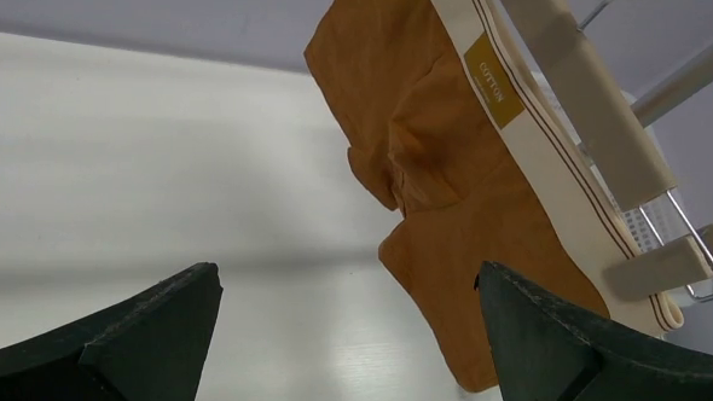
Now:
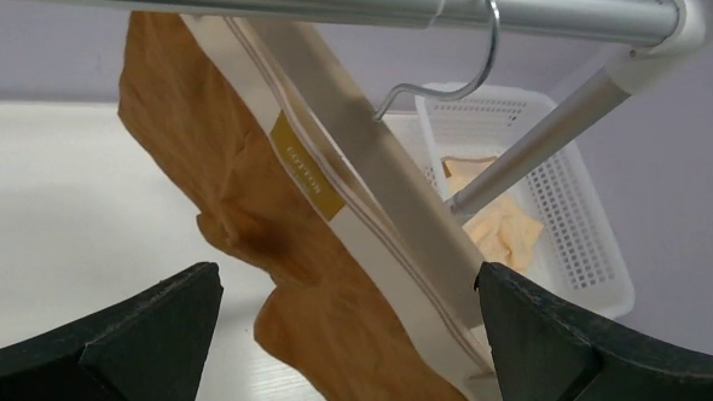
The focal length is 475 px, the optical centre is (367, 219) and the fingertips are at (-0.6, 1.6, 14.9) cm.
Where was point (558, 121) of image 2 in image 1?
[698, 65]
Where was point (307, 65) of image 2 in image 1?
out of view
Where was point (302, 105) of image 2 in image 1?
[506, 26]
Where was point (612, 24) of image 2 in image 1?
out of view
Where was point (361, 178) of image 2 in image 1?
[548, 84]
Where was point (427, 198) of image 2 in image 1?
[614, 91]
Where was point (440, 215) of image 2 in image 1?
[623, 111]
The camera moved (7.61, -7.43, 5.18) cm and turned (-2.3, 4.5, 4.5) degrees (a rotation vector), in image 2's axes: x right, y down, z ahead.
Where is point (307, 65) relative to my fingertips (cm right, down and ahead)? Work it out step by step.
In image 1: out of view, so can't triangulate
Estimated depth ≈ 18.5 cm
Right of the camera = (x − centre x) × depth / focal length = (307 − 367) × 18.5 / 475 = -2.3 cm
Down from the camera = (y − centre y) × depth / focal length = (65 − 219) × 18.5 / 475 = -6.0 cm
From the fingertips = (right, down, depth) − fingertips = (-2.3, -6.0, 18.5) − (-0.6, 1.6, 14.9) = (-1.7, -7.6, 3.6) cm
Would the fingertips close on that exact spot? no
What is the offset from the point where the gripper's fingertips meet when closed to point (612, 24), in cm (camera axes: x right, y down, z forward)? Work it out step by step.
In image 1: out of view, so can't triangulate
Estimated depth ≈ 16.8 cm
Right of the camera ≈ 8.8 cm
Down from the camera ≈ -7.0 cm
From the fingertips = (right, down, depth) − fingertips = (8.8, -7.0, 16.8) − (-0.6, 1.6, 14.9) = (9.4, -8.6, 1.9) cm
Would the fingertips close on that exact spot? no
